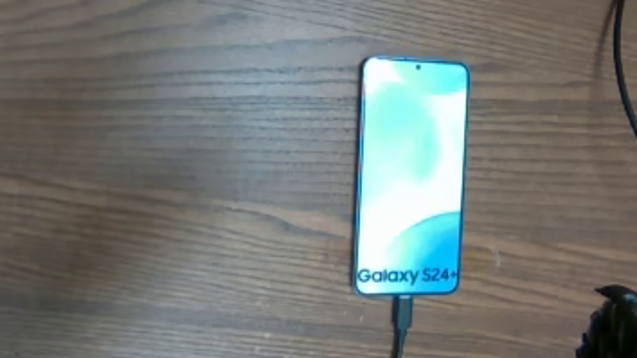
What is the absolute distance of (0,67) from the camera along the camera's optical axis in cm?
32.6

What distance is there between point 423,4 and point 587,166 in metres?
0.171

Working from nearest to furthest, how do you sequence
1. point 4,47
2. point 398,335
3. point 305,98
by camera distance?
point 4,47 → point 305,98 → point 398,335

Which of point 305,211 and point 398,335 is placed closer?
point 305,211

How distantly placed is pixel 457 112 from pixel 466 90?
0.016 m

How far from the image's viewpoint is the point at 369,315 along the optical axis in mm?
408

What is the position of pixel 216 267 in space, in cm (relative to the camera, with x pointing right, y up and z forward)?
(-6.6, -5.6, 37.6)

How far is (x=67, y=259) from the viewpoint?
13.78 inches

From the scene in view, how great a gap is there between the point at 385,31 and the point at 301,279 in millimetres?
174

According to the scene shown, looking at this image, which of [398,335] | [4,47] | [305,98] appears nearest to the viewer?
[4,47]

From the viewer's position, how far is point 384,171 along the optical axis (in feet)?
1.282

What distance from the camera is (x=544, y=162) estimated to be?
0.432 metres

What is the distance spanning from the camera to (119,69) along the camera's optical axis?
34.5cm

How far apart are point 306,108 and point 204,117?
6.7 centimetres

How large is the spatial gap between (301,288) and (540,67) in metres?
0.228

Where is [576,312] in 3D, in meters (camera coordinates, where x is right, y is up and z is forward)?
(0.188, -0.096, 0.453)

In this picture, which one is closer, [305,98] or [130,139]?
[130,139]

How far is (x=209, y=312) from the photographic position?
1.240ft

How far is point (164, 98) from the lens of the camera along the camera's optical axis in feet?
1.162

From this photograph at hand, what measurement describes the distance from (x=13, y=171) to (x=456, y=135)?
28.2 cm

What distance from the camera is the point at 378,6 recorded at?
15.15 inches

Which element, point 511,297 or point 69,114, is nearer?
point 69,114

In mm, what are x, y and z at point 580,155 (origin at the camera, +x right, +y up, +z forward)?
(188, 18, 439)
